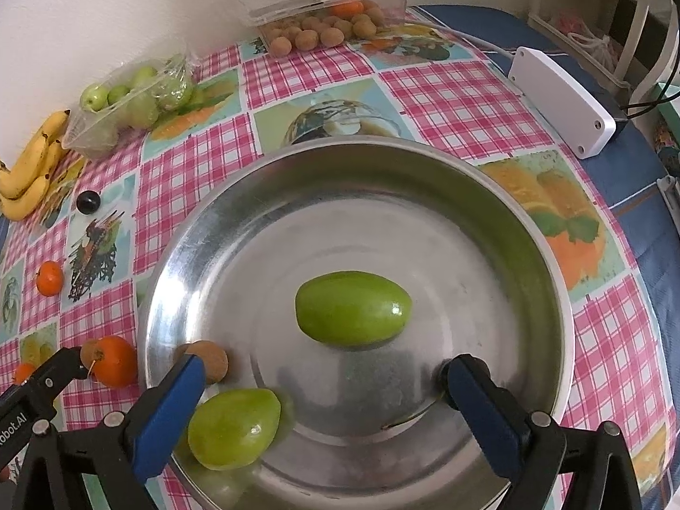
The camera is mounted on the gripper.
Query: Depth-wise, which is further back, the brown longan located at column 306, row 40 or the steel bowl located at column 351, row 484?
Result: Of the pair the brown longan located at column 306, row 40 and the steel bowl located at column 351, row 484, the one farther out is the brown longan.
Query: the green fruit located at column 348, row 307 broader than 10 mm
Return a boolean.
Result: True
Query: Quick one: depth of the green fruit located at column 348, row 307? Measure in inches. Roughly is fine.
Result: The distance between the lens and the green fruit located at column 348, row 307 is 5 in.
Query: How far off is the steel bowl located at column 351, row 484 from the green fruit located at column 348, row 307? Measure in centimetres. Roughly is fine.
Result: The green fruit located at column 348, row 307 and the steel bowl located at column 351, row 484 sit about 10 cm from each other.
